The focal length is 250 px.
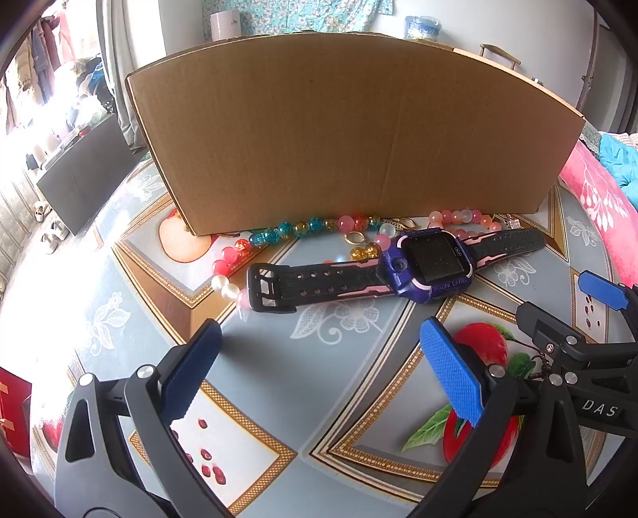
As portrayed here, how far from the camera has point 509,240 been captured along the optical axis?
13.3 centimetres

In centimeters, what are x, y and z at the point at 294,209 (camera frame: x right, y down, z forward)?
(-1.5, -3.2, 15.3)

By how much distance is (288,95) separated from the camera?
88 millimetres

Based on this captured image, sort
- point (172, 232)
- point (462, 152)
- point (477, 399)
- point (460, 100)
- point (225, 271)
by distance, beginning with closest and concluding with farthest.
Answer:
point (477, 399) → point (460, 100) → point (462, 152) → point (225, 271) → point (172, 232)

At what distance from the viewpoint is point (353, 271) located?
129mm

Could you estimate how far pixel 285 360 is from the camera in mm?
119

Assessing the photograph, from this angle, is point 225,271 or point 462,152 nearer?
point 462,152

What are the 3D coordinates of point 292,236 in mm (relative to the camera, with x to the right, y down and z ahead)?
(-16, -16, 164)

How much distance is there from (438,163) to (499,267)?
0.293 feet

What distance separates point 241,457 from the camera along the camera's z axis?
0.086 meters

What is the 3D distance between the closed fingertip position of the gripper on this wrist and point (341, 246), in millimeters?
55

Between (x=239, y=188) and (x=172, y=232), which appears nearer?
(x=239, y=188)

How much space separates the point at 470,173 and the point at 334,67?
0.354 feet

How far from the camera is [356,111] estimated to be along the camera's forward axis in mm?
97

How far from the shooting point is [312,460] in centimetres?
8.6

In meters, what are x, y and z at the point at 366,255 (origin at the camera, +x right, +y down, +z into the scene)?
(0.029, -0.003, 0.141)

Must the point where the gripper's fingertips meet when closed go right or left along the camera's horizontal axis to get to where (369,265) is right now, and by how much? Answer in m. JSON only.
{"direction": "right", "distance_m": 0.029}

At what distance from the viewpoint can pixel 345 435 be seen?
93 millimetres

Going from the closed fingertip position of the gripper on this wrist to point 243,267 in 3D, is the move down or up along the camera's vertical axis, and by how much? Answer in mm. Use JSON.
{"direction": "up", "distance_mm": 30}

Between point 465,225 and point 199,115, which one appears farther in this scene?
point 465,225

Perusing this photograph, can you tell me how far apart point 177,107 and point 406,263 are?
139mm

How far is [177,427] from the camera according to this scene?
92mm

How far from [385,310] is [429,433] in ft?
0.239

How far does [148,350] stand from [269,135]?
14.6cm

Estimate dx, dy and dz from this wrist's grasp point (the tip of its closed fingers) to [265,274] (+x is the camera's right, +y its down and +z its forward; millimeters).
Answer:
(-27, -27, -5)

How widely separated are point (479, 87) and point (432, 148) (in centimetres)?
4.6

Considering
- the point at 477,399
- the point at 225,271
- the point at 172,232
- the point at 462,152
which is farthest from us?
the point at 172,232
